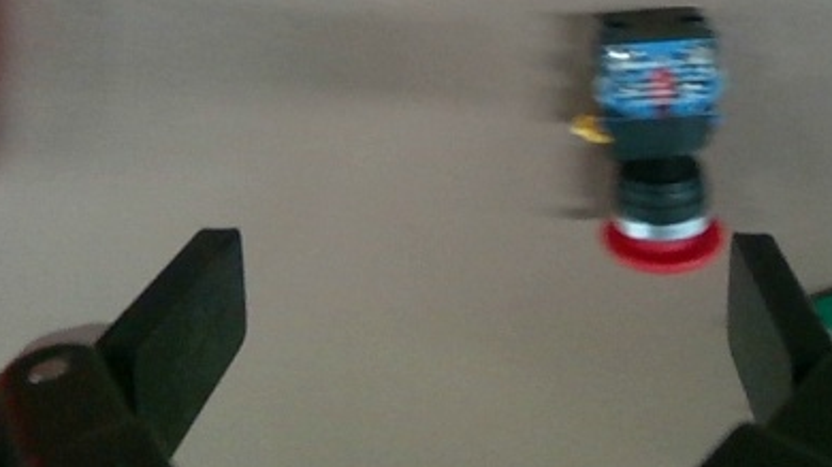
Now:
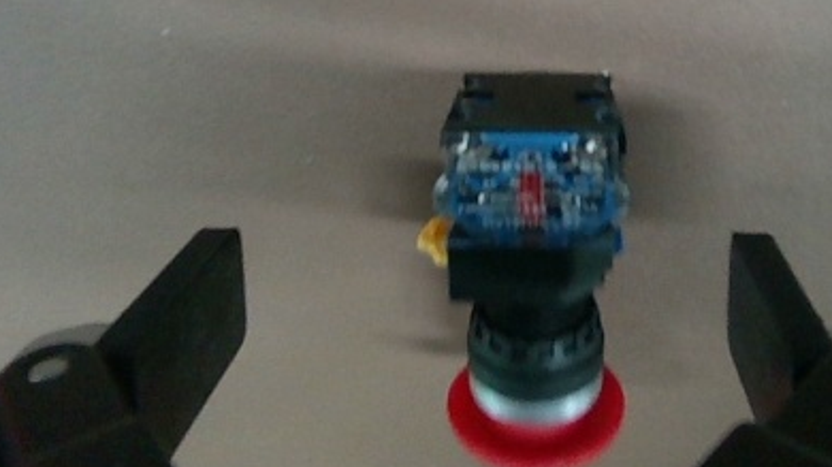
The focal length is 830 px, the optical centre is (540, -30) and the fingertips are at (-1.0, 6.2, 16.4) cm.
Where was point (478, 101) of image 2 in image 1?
[617, 28]
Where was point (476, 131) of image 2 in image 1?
[619, 43]
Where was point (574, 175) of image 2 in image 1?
[688, 67]
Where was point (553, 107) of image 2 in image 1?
[668, 27]
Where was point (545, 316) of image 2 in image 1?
[671, 166]
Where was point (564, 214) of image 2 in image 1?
[684, 94]
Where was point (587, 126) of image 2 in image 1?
[695, 36]
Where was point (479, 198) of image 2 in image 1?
[625, 87]
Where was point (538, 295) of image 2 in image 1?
[667, 152]
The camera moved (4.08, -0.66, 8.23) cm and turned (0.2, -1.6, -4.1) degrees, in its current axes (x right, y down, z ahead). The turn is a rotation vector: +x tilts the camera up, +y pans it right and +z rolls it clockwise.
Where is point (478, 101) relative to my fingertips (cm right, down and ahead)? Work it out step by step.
Same point in image 1: (617, 28)
Lens distortion: small
Without the rotation = (617, 28) rotated by (-0.2, 1.6, 4.1) degrees = (636, 37)
Parallax in x = 636 − 478 = 158 px
Pixels from centre = 636 − 540 = 96 px
Depth = (focal length × move right − pixels from centre × move ahead) / parallax = (830 × 4.08 − 96 × 8.23) / 158 = (3386.4 − 790.08) / 158 = 2596.32 / 158 = 16.4 cm
Right of the camera = (x − centre x) × depth / focal length = (478 − 540) × 16.4 / 830 = -1.2 cm
Down from the camera = (y − centre y) × depth / focal length = (101 − (-30)) × 16.4 / 830 = 2.6 cm
From the fingertips = (right, down, depth) − fingertips = (-1.2, 2.6, 16.4) − (-1.0, 6.2, 16.4) = (-0.2, -3.6, 0.0) cm
If I closed now, would that point be between the fingertips? no
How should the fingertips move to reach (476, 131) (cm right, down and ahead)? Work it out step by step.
Same point in image 1: (619, 43)
Lens distortion: small
Without the rotation = (619, 43) rotated by (-0.2, 1.6, 4.1) degrees = (637, 52)
Parallax in x = 637 − 476 = 161 px
Pixels from centre = 637 − 540 = 97 px
Depth = (focal length × move right − pixels from centre × move ahead) / parallax = (830 × 4.08 − 97 × 8.23) / 161 = (3386.4 − 798.31) / 161 = 2588.09 / 161 = 16.1 cm
Right of the camera = (x − centre x) × depth / focal length = (476 − 540) × 16.1 / 830 = -1.2 cm
Down from the camera = (y − centre y) × depth / focal length = (131 − (-30)) × 16.1 / 830 = 3.1 cm
From the fingertips = (right, down, depth) − fingertips = (-1.2, 3.1, 16.1) − (-1.0, 6.2, 16.4) = (-0.2, -3.1, -0.3) cm
If I closed now, would that point be between the fingertips? no
